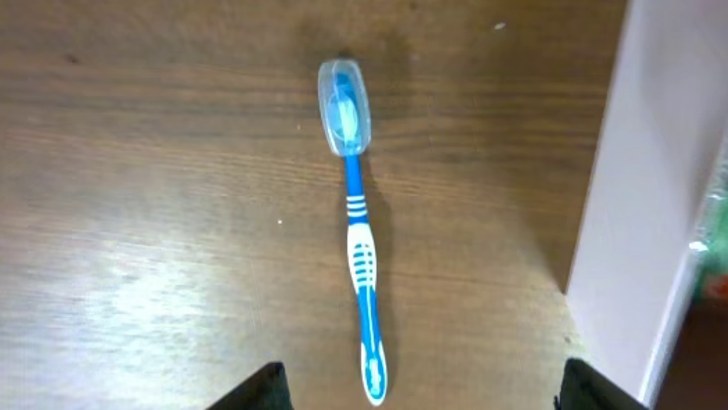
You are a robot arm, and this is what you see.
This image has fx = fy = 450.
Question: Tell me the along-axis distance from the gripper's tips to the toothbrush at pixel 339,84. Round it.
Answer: It's 11 cm.

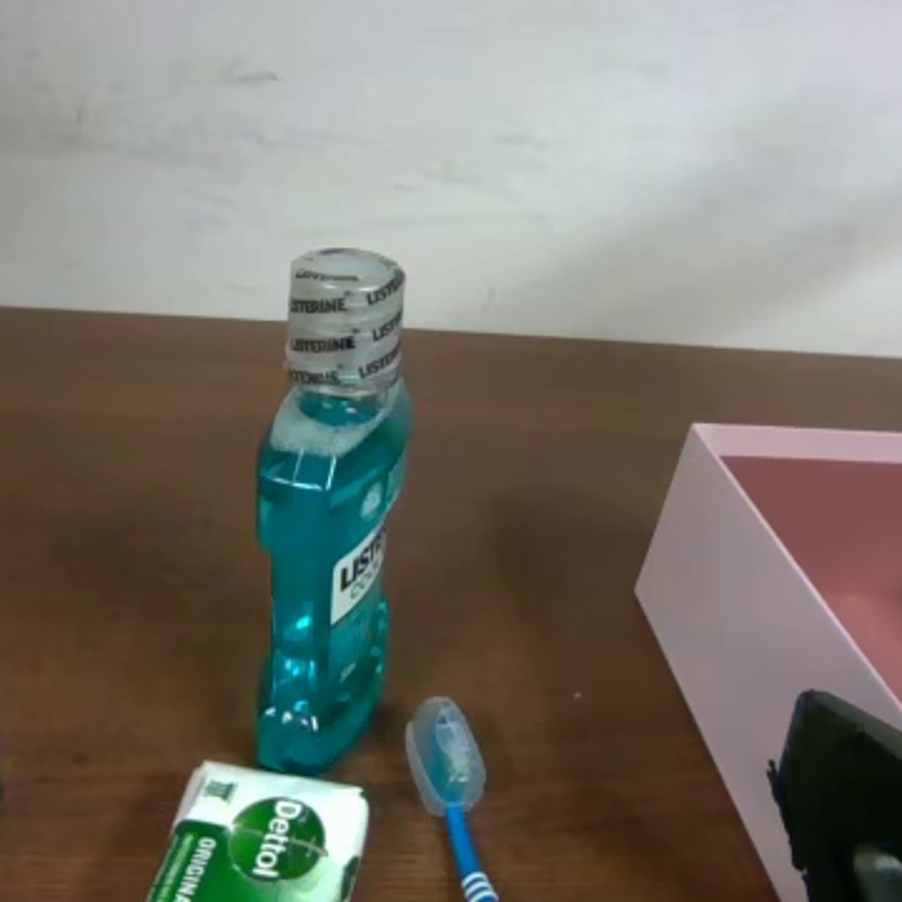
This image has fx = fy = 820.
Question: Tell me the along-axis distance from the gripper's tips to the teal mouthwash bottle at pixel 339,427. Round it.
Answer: It's 13 cm.

